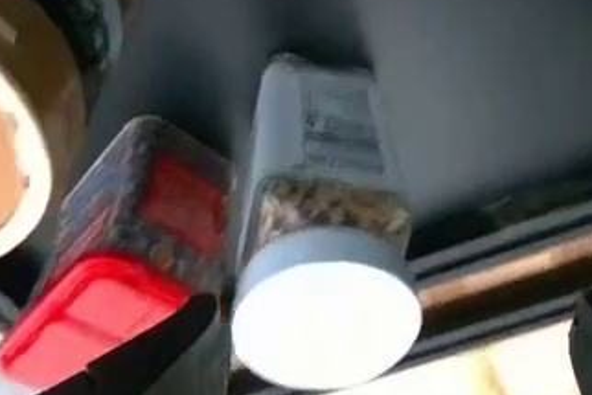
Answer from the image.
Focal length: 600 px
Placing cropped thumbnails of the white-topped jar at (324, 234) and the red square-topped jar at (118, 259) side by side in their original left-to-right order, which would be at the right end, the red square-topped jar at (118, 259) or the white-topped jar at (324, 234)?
The white-topped jar
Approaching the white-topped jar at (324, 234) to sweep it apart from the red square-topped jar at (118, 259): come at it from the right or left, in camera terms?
Left
